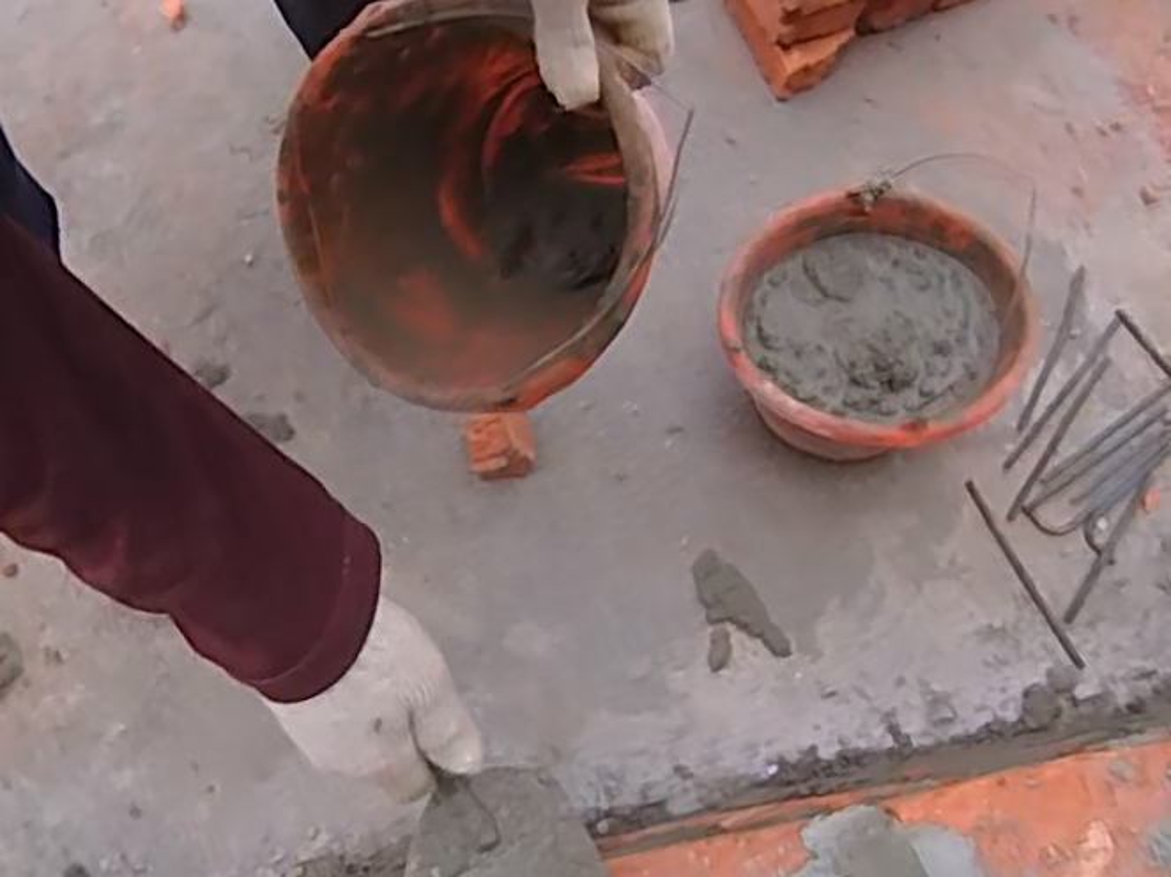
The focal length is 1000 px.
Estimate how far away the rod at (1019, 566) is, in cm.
91.4
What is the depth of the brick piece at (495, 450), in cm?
91.8
